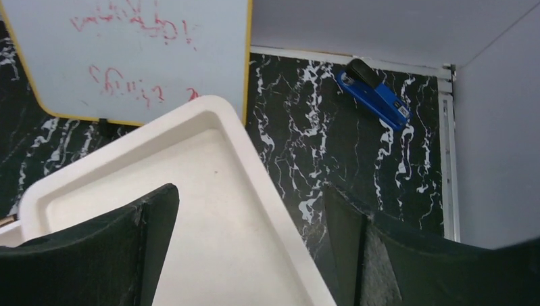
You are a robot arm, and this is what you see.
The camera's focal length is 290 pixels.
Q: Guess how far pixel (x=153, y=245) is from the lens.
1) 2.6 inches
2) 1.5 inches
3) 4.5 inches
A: 3
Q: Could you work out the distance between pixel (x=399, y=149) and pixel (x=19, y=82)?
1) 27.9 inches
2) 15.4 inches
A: 1
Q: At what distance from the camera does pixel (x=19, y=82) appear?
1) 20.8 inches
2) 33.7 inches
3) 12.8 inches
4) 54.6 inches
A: 1
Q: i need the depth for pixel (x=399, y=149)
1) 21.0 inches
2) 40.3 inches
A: 1
